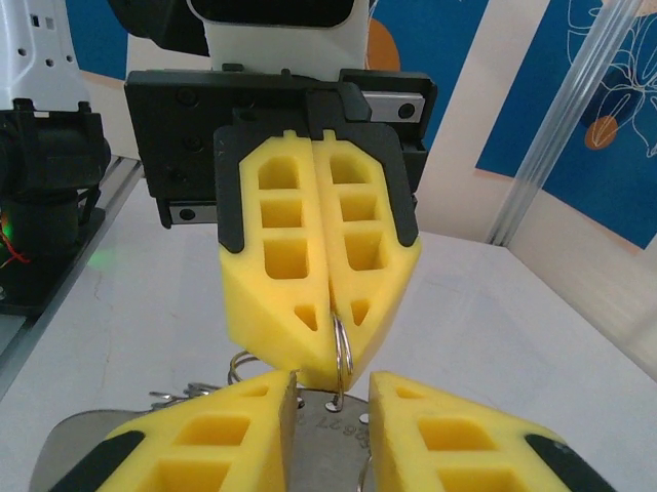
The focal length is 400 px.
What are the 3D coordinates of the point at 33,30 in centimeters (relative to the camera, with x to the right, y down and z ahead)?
(-22.6, -16.6, 30.8)

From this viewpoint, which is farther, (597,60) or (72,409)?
(597,60)

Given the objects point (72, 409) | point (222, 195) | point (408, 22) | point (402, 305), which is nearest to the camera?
point (222, 195)

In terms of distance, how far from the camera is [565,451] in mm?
60

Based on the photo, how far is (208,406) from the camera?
0.237 feet

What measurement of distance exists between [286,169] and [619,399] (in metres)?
0.54

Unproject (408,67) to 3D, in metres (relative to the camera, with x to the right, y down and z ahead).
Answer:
(0.138, -0.303, 0.680)

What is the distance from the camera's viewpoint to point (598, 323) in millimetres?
642

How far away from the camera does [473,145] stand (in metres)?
0.78

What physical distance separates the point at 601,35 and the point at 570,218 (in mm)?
319

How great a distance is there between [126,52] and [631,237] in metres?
0.82

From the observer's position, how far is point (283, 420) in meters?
0.08

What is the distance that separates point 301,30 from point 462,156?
72.4 centimetres

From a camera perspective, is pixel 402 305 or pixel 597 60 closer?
pixel 402 305

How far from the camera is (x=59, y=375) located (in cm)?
29.2

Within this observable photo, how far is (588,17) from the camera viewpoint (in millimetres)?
690

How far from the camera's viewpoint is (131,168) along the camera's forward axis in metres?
0.65

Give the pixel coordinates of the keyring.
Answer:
[344, 357]
